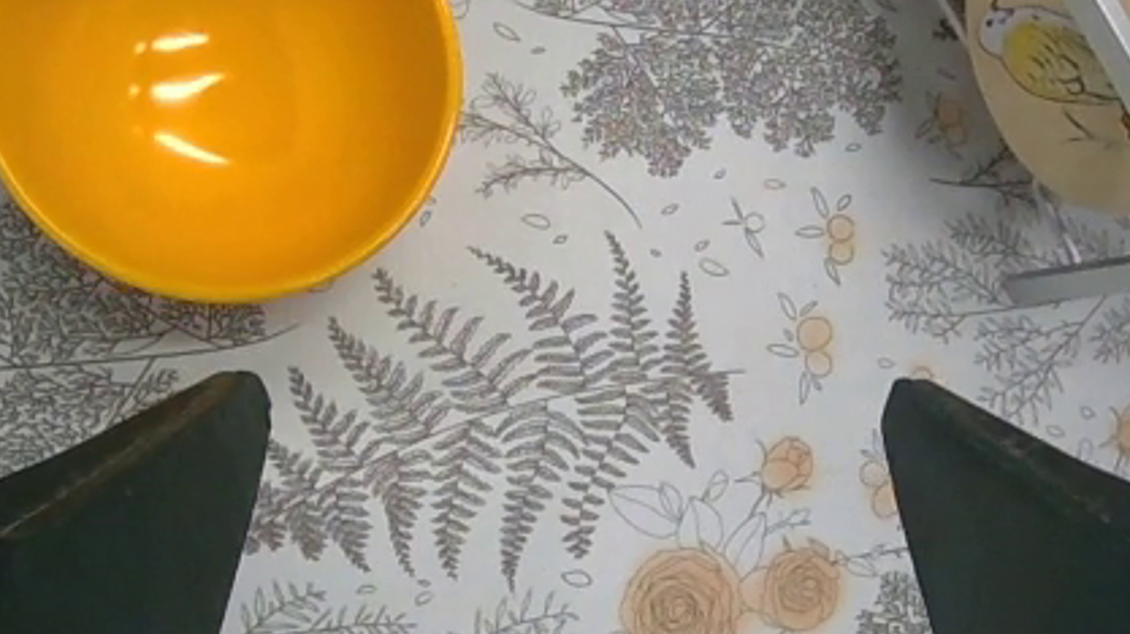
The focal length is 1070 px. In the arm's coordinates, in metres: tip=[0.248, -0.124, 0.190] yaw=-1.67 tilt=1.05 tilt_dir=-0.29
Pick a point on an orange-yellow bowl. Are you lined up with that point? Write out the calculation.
Orange-yellow bowl: at (215, 41)
Going straight down, the gripper lands at: (395, 412)
Error right in the picture ≈ -0.055 m
Error up in the picture ≈ 0.097 m
Picture right, in the arm's axes = (cos(yaw), sin(yaw)) = (cos(-1.67), sin(-1.67)) = (-0.099, -0.995)
Picture up, in the arm's axes = (-sin(yaw), cos(yaw)) = (0.995, -0.099)
Move = error right × picture right + error up × picture up = -0.055 × (-0.099, -0.995) + 0.097 × (0.995, -0.099) = (0.102, 0.045) m
New position = tip + move = (0.248, -0.124) + (0.102, 0.045) = (0.350, -0.079) m
Length of the move = √(0.102² + 0.045²) = 0.111 m
Lined up (within 0.02 m)? 0.111 ≥ 0.02, so no
